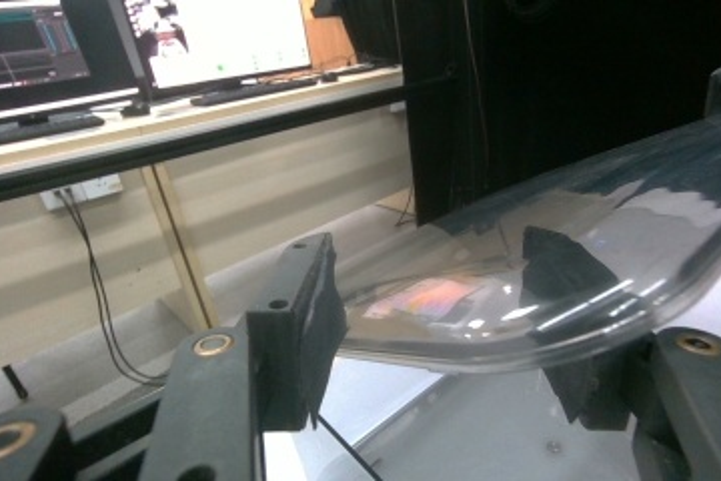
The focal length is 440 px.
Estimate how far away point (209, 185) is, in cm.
132.5
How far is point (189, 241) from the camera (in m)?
1.32
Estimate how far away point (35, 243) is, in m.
1.05
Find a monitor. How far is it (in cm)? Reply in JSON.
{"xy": [211, 45], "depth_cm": 148.2}
